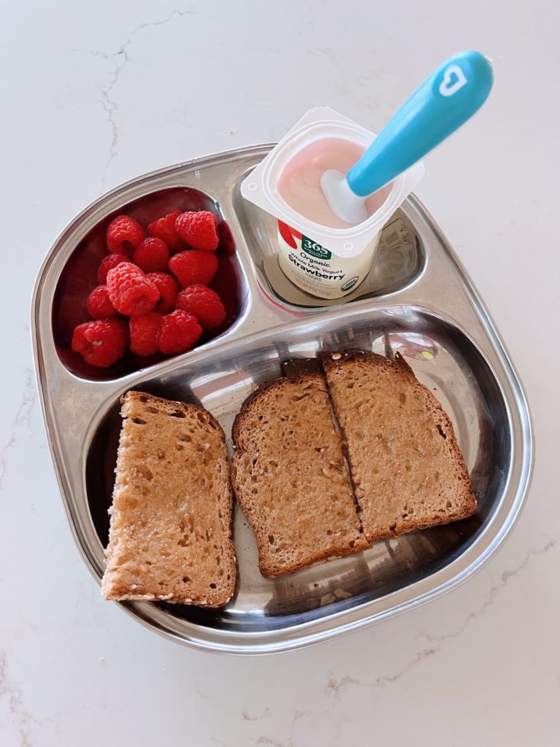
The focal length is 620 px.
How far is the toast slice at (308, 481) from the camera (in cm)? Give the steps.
Edges: (285, 362), (339, 557)
Real size parallel to the image plane ≈ 10.4 cm
Size in pixels = sqrt((339 - 285)^2 + (557 - 362)^2) = 202 px
Depth = focal length * real size / size in pixels = 620 * 10.4 / 202 = 31.9 cm
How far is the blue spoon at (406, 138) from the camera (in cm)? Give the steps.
Edges: (331, 210), (488, 59)
Real size parallel to the image plane ≈ 7.5 cm
Size in pixels = sqrt((488 - 331)^2 + (210 - 59)^2) = 218 px
Depth = focal length * real size / size in pixels = 620 * 7.5 / 218 = 21.3 cm
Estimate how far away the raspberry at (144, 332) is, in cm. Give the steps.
Edges: (146, 314), (146, 357)
Real size parallel to the image plane ≈ 2.2 cm
Size in pixels = 357 - 314 = 43 px
Depth = focal length * real size / size in pixels = 620 * 2.2 / 43 = 31.7 cm
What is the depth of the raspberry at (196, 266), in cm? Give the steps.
Edges: (168, 266), (218, 266)
Real size parallel to the image plane ≈ 2.6 cm
Size in pixels = 218 - 168 = 50 px
Depth = focal length * real size / size in pixels = 620 * 2.6 / 50 = 32.2 cm
